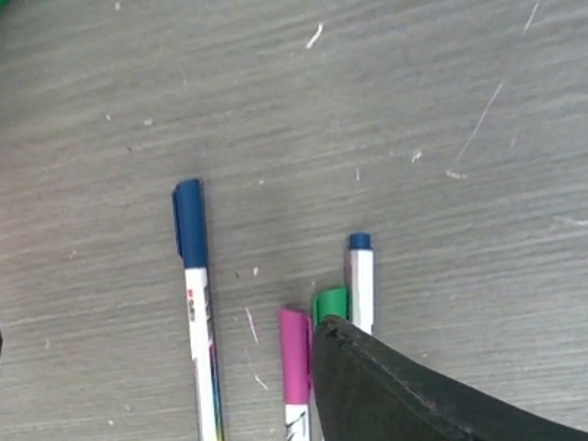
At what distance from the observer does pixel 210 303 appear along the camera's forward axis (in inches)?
11.55

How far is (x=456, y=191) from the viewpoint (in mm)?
288

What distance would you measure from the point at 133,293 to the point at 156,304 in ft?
0.043

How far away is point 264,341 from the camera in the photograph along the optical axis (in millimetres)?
289

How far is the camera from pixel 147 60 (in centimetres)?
30.8

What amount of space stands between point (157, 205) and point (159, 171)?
0.056 ft

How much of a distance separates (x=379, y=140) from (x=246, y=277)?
8.4 centimetres

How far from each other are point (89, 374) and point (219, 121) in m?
0.139

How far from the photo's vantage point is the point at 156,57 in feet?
1.010

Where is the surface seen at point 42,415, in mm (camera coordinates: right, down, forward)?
(-126, 99, 296)

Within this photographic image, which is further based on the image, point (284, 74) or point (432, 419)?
point (284, 74)

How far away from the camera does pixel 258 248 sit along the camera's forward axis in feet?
0.963

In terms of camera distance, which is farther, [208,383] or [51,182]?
[51,182]

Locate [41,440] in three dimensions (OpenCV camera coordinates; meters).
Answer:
(-0.126, 0.111, 0.294)

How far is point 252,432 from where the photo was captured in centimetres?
28.5

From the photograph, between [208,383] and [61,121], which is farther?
[61,121]

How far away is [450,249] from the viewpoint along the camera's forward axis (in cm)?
28.5

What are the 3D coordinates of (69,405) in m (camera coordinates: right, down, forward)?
(-0.111, 0.092, 0.295)

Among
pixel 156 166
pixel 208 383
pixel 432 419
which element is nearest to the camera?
pixel 432 419

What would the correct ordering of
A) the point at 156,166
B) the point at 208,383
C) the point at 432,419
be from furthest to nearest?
the point at 156,166 > the point at 208,383 > the point at 432,419

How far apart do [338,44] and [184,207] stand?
102mm

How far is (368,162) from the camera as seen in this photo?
293 mm

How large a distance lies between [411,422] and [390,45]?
231 millimetres
